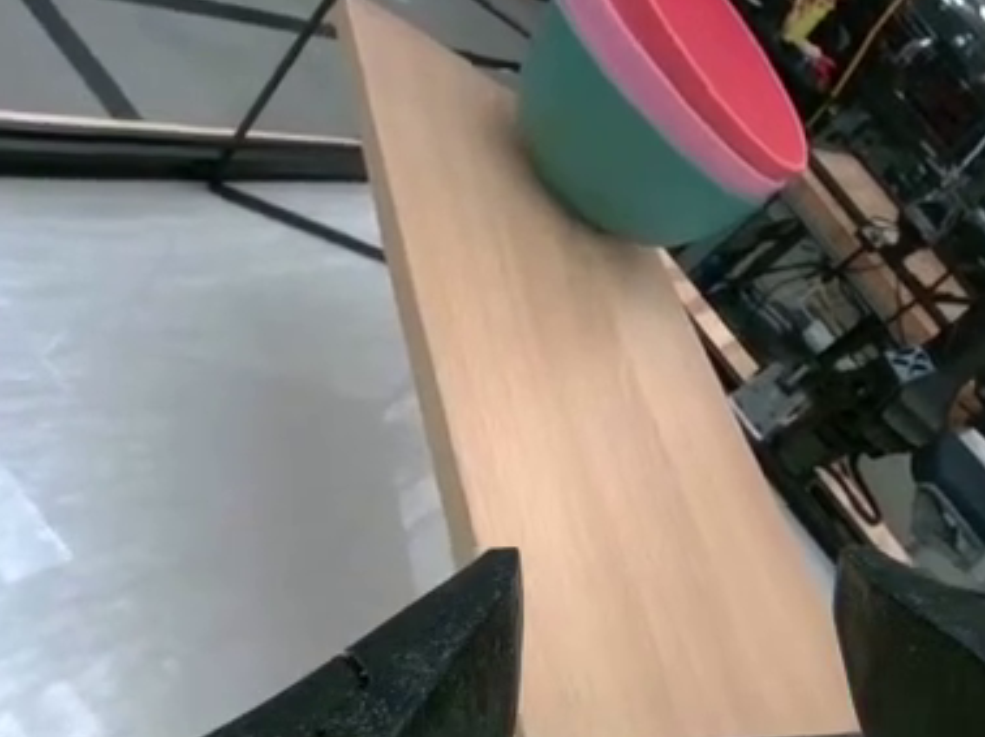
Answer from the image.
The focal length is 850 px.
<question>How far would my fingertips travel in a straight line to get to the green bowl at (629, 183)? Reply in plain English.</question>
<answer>Approximately 0.328 metres.</answer>
